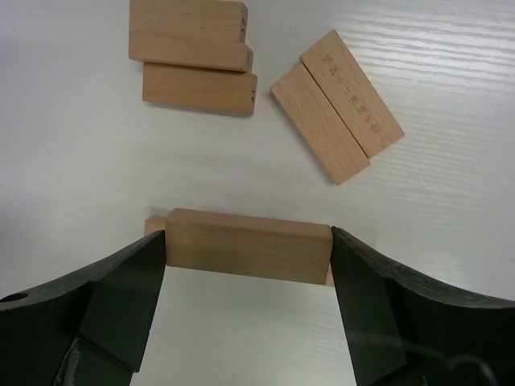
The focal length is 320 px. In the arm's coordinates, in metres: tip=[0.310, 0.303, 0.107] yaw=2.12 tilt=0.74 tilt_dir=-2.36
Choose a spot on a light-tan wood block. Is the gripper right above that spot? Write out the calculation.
Light-tan wood block: at (226, 92)
Going straight down, the gripper lands at: (247, 236)
Error right in the picture ≈ -0.028 m
Error up in the picture ≈ 0.076 m
Picture right, in the arm's axes = (cos(yaw), sin(yaw)) = (cos(2.12), sin(2.12)) = (-0.522, 0.853)
Picture up, in the arm's axes = (-sin(yaw), cos(yaw)) = (-0.853, -0.522)
Move = error right · picture right + error up · picture up = -0.028 · (-0.522, 0.853) + 0.076 · (-0.853, -0.522) = (-0.050, -0.064) m
Goal = tip + move = (0.310, 0.303) + (-0.050, -0.064) = (0.260, 0.239) m
Distance to move = √((-0.050)² + (-0.064)²) = 0.081 m
Lined up (within 0.02 m)? 0.081 ≥ 0.02, so no
